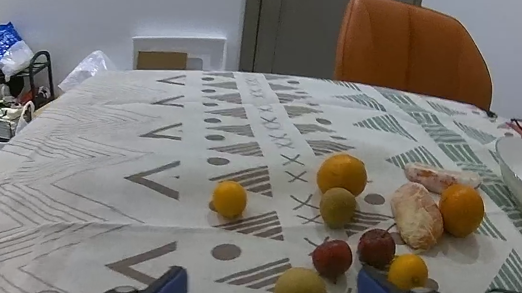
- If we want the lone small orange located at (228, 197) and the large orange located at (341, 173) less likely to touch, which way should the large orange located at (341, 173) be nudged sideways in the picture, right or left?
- right
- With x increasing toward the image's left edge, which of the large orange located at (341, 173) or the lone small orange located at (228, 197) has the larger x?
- the lone small orange
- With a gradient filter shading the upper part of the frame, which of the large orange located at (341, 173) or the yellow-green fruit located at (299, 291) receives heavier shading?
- the large orange
